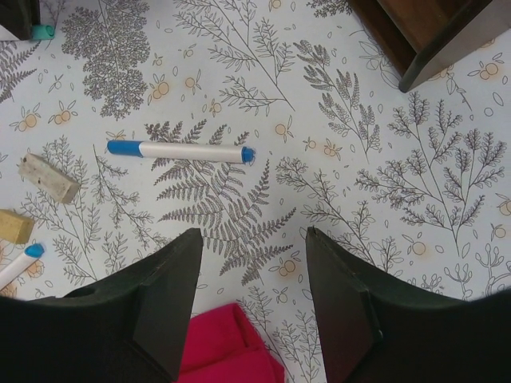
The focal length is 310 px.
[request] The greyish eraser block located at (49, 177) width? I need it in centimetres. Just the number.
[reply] 2.2
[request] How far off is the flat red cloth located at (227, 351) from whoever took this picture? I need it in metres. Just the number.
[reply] 0.226
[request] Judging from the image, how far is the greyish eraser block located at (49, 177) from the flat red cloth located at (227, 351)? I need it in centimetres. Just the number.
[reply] 20.5
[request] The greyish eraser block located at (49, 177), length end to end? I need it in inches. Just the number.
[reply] 2.2
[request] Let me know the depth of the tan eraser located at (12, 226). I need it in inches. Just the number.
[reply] 10.4
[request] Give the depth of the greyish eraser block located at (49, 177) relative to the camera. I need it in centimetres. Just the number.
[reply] 26.4
